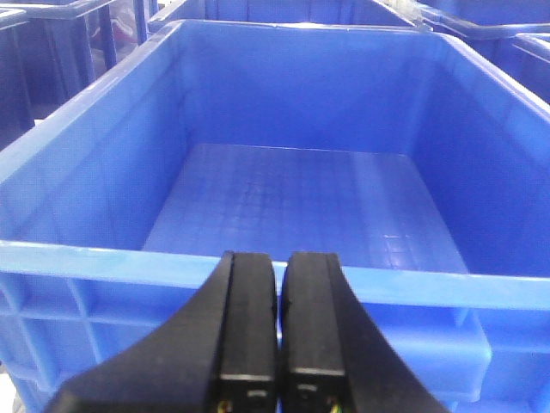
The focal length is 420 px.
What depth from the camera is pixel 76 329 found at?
0.571 feet

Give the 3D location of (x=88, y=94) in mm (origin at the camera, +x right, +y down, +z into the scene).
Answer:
(-120, -63, 292)

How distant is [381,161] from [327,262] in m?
0.457

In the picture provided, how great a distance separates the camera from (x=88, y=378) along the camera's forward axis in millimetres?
62

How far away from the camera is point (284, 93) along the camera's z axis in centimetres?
53.2

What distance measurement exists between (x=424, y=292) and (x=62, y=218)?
0.202 metres

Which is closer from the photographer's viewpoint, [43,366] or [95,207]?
[43,366]

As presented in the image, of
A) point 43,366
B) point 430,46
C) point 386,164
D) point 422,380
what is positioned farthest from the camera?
point 386,164

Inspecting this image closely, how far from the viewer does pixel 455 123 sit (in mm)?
427

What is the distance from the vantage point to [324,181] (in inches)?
19.82

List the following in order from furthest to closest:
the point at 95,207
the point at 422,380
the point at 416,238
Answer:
the point at 416,238, the point at 95,207, the point at 422,380

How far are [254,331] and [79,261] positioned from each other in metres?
0.097

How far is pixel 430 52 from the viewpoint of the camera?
489mm

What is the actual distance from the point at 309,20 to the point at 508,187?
0.693m

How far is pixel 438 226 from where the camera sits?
434 millimetres

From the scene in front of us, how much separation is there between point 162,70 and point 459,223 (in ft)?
1.060

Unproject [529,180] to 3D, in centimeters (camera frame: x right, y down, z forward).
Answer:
(18.5, -0.5, 29.9)

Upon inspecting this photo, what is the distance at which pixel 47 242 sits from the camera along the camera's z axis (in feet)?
0.772

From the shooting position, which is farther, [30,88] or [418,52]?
[30,88]

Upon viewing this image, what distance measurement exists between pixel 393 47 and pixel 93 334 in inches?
17.74

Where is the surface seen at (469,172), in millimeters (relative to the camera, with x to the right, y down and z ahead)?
(187, -13, 391)

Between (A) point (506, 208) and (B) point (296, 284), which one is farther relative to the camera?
(A) point (506, 208)

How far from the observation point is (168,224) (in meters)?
0.422
